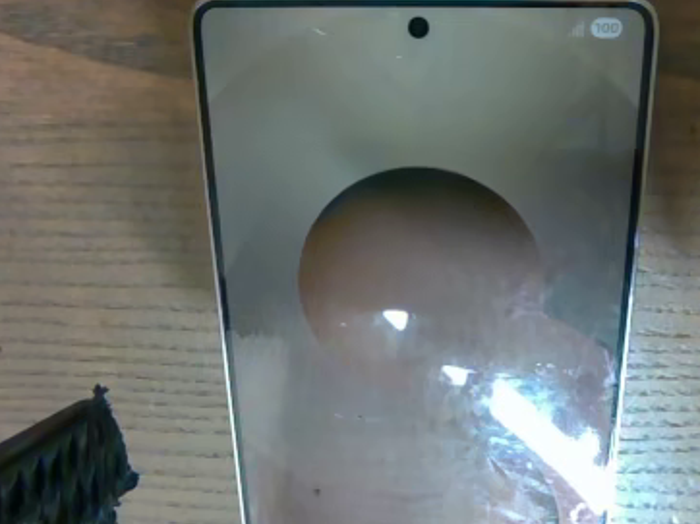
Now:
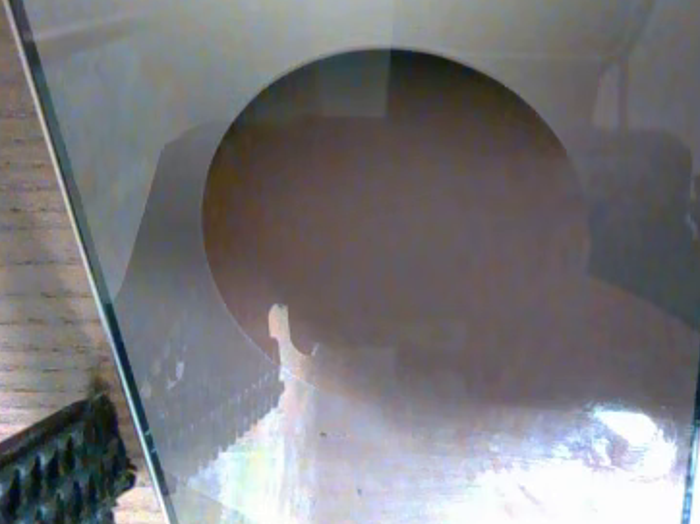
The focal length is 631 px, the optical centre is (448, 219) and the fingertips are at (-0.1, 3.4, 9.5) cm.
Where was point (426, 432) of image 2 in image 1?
[431, 418]
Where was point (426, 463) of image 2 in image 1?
[429, 441]
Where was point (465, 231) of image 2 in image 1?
[468, 281]
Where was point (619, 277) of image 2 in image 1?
[564, 317]
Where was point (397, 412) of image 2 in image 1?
[412, 403]
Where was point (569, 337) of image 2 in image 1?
[532, 357]
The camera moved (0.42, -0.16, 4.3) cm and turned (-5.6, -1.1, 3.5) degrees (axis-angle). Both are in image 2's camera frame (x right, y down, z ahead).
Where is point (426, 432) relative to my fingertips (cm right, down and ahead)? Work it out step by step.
Match in image 1: (431, 418)
Lens distortion: small
Without the rotation = (431, 418) rotated by (5.6, 1.1, -3.5) degrees = (453, 352)
Disparity in y = 352 - 432 = -80 px
Pixels from centre = 352 - 219 = 133 px
Depth = (focal length · move down - pixels from centre · move ahead) / disparity = (631 · (-0.16) - 133 · 4.3) / (-80) = (-100.96 - 571.9) / (-80) = -672.86 / (-80) = 8.4 cm
Right of the camera = (x - centre x) · depth / focal length = (426 - 448) · 8.4 / 631 = -0.3 cm
Down from the camera = (y - centre y) · depth / focal length = (432 - 219) · 8.4 / 631 = 2.8 cm
Offset = (right, down, depth) - fingertips = (-0.3, 2.8, 8.4) - (-0.1, 3.4, 9.5) = (-0.2, -0.6, -1.1) cm
Would closing now pinch that exact spot? yes
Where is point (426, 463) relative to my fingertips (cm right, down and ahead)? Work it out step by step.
Match in image 1: (429, 441)
Lens distortion: small
Without the rotation = (429, 441) rotated by (5.6, 1.1, -3.5) degrees = (453, 374)
Disparity in y = 374 - 463 = -89 px
Pixels from centre = 374 - 219 = 155 px
Depth = (focal length · move down - pixels from centre · move ahead) / disparity = (631 · (-0.16) - 155 · 4.3) / (-89) = (-100.96 - 666.5) / (-89) = -767.46 / (-89) = 8.6 cm
Right of the camera = (x - centre x) · depth / focal length = (426 - 448) · 8.6 / 631 = -0.3 cm
Down from the camera = (y - centre y) · depth / focal length = (463 - 219) · 8.6 / 631 = 3.3 cm
Offset = (right, down, depth) - fingertips = (-0.3, 3.3, 8.6) - (-0.1, 3.4, 9.5) = (-0.2, -0.1, -0.9) cm
Would closing now pinch that exact spot? yes
